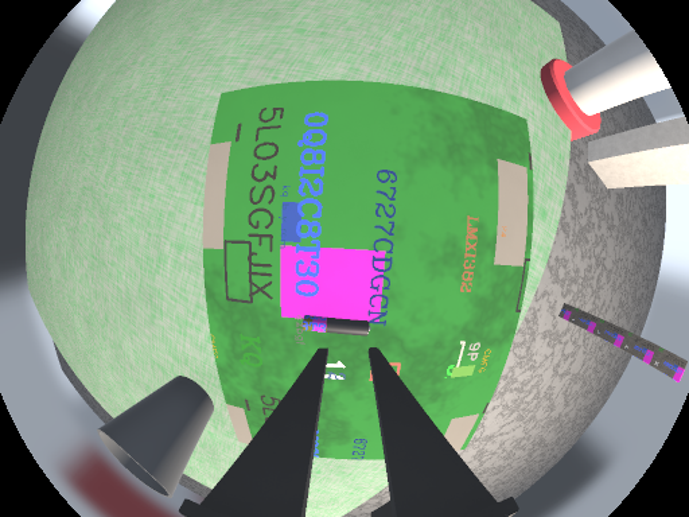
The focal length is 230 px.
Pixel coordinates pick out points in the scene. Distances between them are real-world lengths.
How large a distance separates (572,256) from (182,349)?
1.961m

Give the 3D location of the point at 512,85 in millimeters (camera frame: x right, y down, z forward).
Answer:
(151, -155, 125)

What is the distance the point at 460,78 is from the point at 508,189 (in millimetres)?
97

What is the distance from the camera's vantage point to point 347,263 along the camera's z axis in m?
0.150

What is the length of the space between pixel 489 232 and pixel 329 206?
11.6cm

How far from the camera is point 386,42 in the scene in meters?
0.126

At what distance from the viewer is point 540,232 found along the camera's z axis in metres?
0.142

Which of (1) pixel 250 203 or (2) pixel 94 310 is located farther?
(2) pixel 94 310

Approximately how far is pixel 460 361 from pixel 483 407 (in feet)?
0.254

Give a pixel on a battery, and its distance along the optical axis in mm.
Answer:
(335, 325), 146 mm

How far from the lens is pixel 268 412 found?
171 millimetres

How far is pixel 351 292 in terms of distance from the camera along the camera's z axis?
0.502ft

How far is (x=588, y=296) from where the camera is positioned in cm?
107.4

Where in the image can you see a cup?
(168, 426)

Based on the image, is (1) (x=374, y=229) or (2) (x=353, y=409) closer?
(1) (x=374, y=229)

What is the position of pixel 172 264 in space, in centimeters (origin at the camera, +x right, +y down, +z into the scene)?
(-14.5, 0.5, 15.6)

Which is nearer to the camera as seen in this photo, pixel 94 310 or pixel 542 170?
pixel 542 170

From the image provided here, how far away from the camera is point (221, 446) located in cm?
18.7

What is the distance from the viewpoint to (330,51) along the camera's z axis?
129 millimetres
